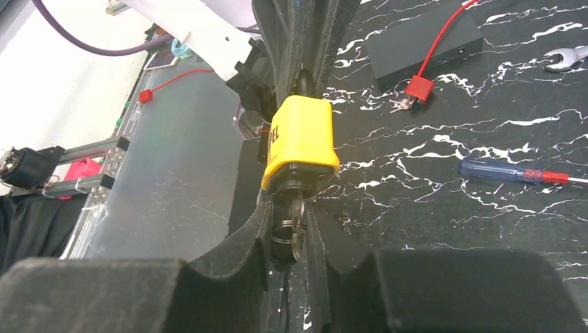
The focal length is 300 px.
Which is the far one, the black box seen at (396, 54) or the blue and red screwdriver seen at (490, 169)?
The black box.
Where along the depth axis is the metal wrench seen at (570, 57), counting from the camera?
Approx. 379mm.
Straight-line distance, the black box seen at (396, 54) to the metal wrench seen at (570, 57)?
Approx. 217mm.
